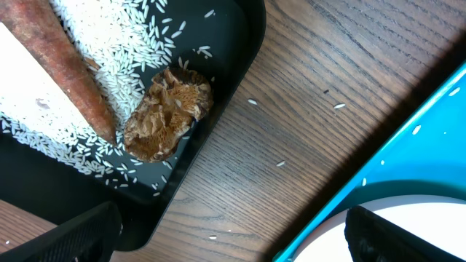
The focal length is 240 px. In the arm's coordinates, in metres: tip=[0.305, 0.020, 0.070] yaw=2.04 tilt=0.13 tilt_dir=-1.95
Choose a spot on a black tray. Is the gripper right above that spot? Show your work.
Black tray: pixel (44, 186)
Spot straight below the gripper: (242, 140)
Error right in the image ≈ -0.145 m
Error up in the image ≈ -0.035 m
Image right, in the arm's axes = (cos(yaw), sin(yaw)) = (cos(2.04), sin(2.04)) = (-0.452, 0.892)
Image up, in the arm's axes = (-sin(yaw), cos(yaw)) = (-0.892, -0.452)
Move = error right · image right + error up · image up = -0.145 · (-0.452, 0.892) + (-0.035) · (-0.892, -0.452) = (0.097, -0.114) m
New position = tip + move = (0.305, 0.020) + (0.097, -0.114) = (0.402, -0.094) m
Length of the move = √(0.097² + (-0.114)²) = 0.150 m
Lined up (within 0.02 m)? 0.150 ≥ 0.02, so no
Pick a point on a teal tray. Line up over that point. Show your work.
Teal tray: pixel (416, 166)
Spot straight below the gripper: (242, 140)
Error right in the image ≈ 0.120 m
Error up in the image ≈ -0.011 m
Image right, in the arm's axes = (cos(yaw), sin(yaw)) = (cos(2.04), sin(2.04)) = (-0.452, 0.892)
Image up, in the arm's axes = (-sin(yaw), cos(yaw)) = (-0.892, -0.452)
Move = error right · image right + error up · image up = 0.120 · (-0.452, 0.892) + (-0.011) · (-0.892, -0.452) = (-0.044, 0.112) m
New position = tip + move = (0.305, 0.020) + (-0.044, 0.112) = (0.261, 0.132) m
Length of the move = √((-0.044)² + 0.112²) = 0.120 m
Lined up to begin with (within 0.02 m)? 0.120 ≥ 0.02, so no
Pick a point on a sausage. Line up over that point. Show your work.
Sausage: pixel (28, 17)
Spot straight below the gripper: (242, 140)
Error right in the image ≈ -0.116 m
Error up in the image ≈ 0.077 m
Image right, in the arm's axes = (cos(yaw), sin(yaw)) = (cos(2.04), sin(2.04)) = (-0.452, 0.892)
Image up, in the arm's axes = (-sin(yaw), cos(yaw)) = (-0.892, -0.452)
Move = error right · image right + error up · image up = -0.116 · (-0.452, 0.892) + 0.077 · (-0.892, -0.452) = (-0.016, -0.138) m
New position = tip + move = (0.305, 0.020) + (-0.016, -0.138) = (0.289, -0.118) m
Length of the move = √((-0.016)² + (-0.138)²) = 0.139 m
Lined up to begin with (within 0.02 m)? 0.139 ≥ 0.02, so no
